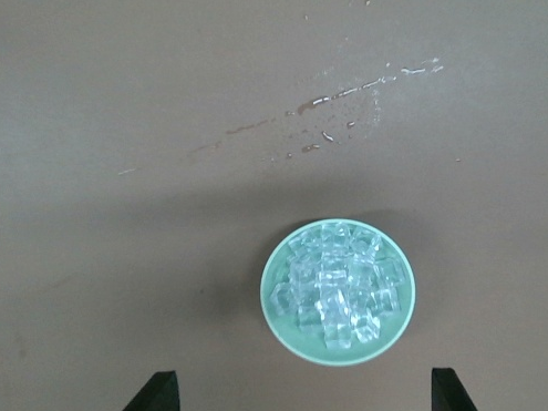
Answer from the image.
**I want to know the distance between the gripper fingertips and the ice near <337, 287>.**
8.7 inches.

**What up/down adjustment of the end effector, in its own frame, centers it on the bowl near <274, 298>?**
Down: 1.3 inches.

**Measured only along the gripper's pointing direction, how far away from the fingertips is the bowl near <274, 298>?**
8.2 inches.

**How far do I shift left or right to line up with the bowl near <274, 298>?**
Left: 1.5 inches.

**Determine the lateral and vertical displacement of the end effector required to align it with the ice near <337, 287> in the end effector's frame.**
Right: 0.6 inches, then down: 1.0 inches.

